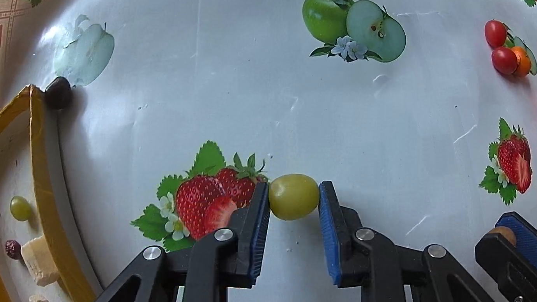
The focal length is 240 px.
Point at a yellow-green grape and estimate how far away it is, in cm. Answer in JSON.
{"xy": [293, 194], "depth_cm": 10.4}
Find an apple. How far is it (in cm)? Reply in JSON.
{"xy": [371, 25], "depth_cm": 18.0}
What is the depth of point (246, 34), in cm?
16.7
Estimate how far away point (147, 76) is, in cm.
15.4
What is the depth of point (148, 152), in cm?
14.1
